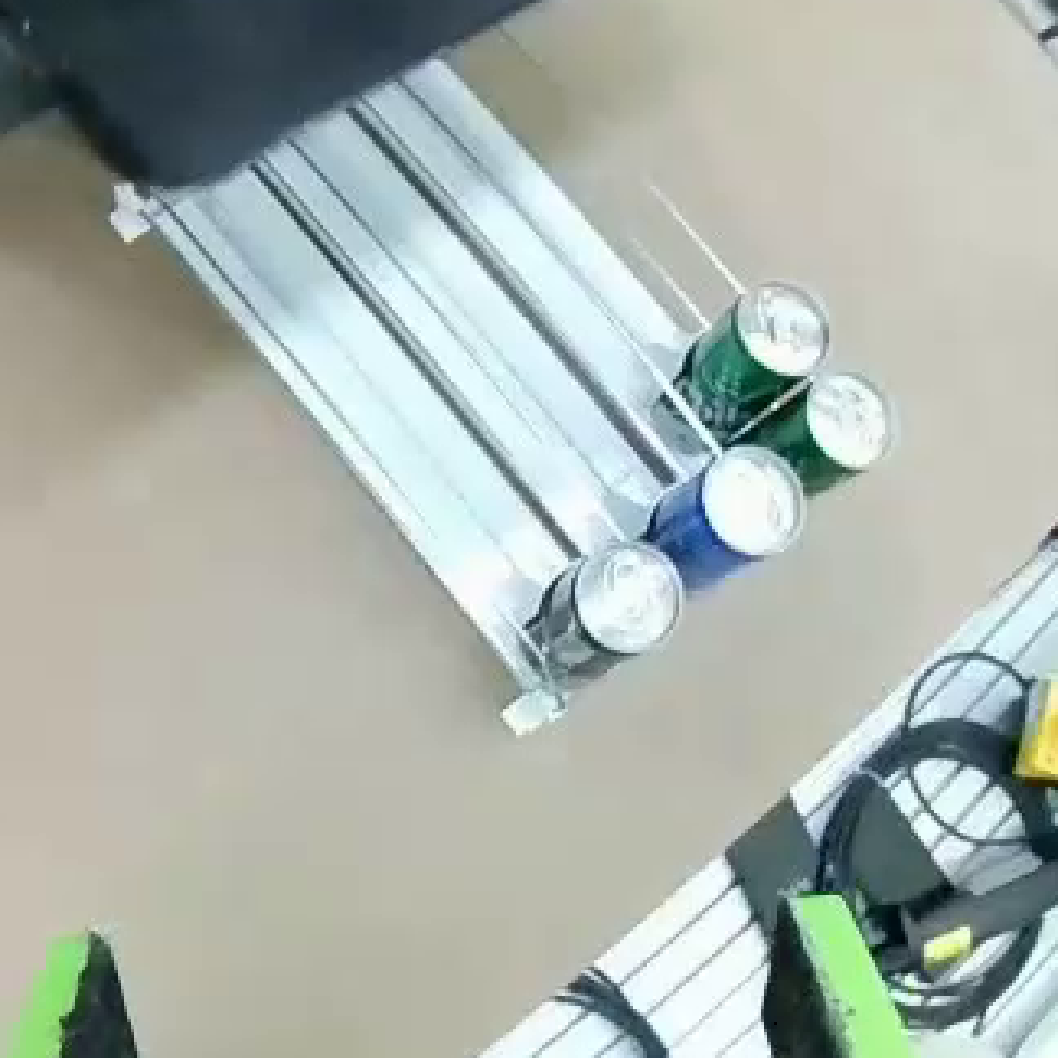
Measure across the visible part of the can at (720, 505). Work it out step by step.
Real span ≈ 4.8 cm
Edge pixels: (699, 475), (759, 560)
Span in the image = √((759 - 699)² + (560 - 475)²) = 104 px
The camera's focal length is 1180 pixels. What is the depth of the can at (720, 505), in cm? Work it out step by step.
Distance = focal length · real span / span in the image = 1180 · 4.8 / 104 = 54.5 cm
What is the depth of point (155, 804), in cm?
61.4
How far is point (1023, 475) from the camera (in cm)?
70.6
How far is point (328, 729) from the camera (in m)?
0.63
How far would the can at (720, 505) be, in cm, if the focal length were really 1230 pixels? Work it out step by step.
Distance = focal length · real span / span in the image = 1230 · 4.8 / 104 = 56.8 cm
